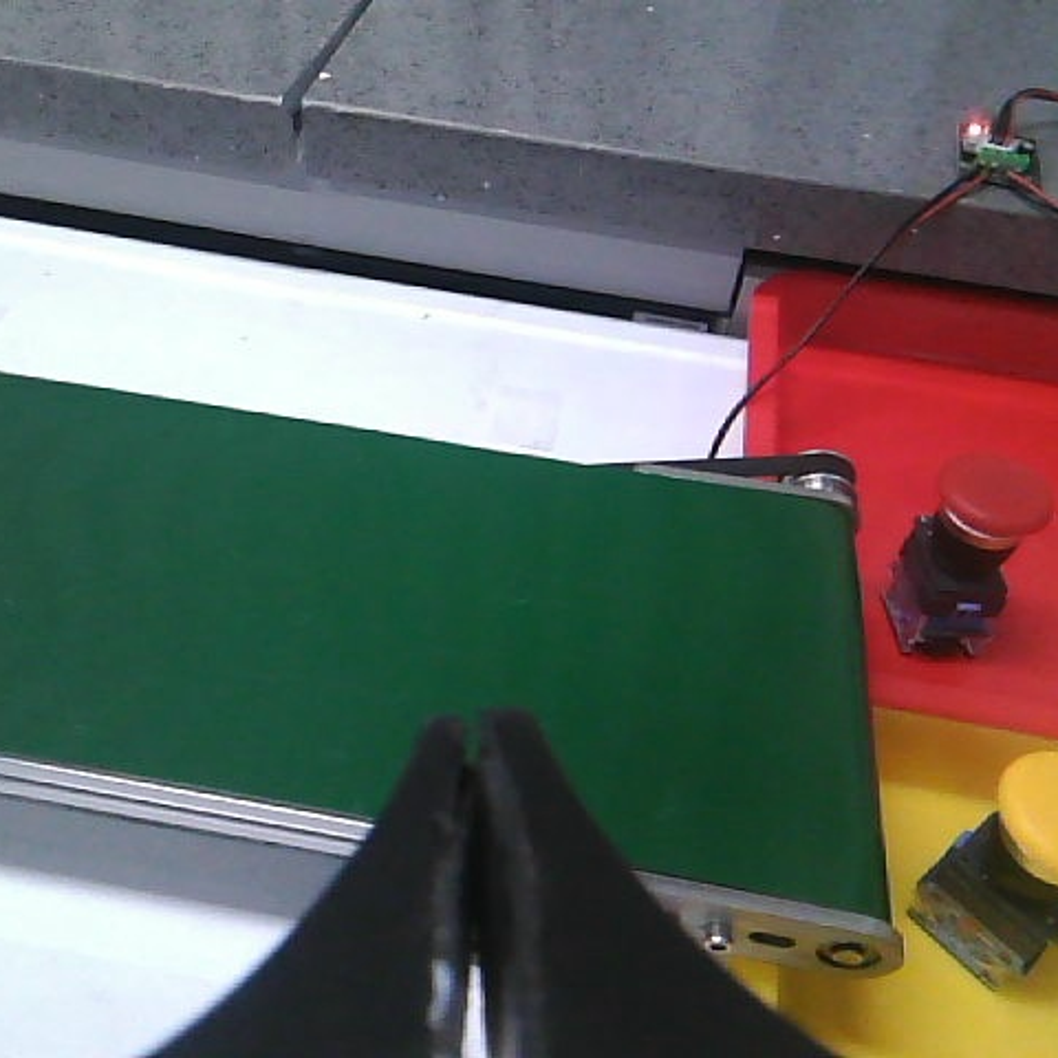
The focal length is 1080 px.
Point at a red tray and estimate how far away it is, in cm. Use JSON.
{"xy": [924, 375], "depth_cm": 53.6}
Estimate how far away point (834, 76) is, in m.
0.555
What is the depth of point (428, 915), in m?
0.076
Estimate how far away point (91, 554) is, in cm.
34.7
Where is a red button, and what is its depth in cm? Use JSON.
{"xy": [997, 497], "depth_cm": 37.3}
